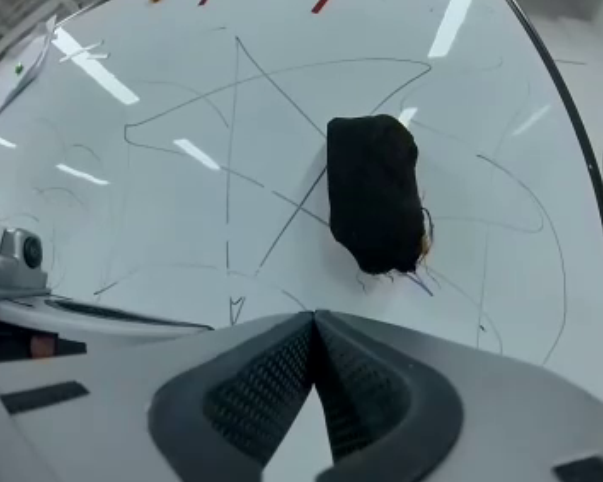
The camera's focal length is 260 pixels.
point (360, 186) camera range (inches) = 7.4
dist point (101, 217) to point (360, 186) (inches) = 11.6
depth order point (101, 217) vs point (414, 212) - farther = point (101, 217)
